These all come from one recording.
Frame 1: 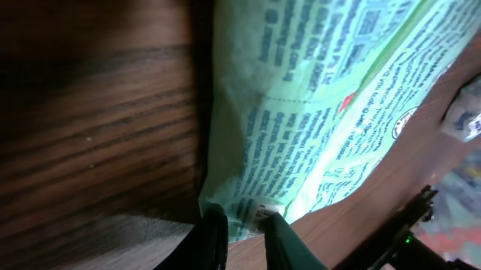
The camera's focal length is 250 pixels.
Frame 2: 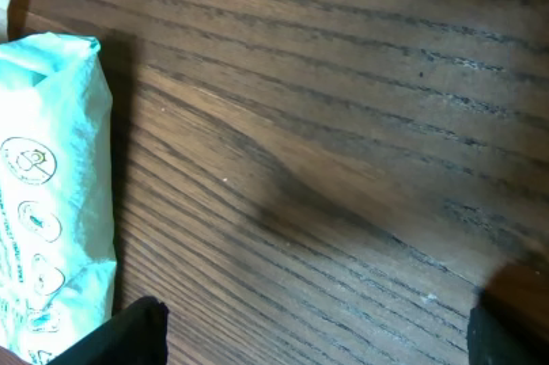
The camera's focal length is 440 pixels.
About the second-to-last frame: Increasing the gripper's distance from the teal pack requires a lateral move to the left.
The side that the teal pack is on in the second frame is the left.
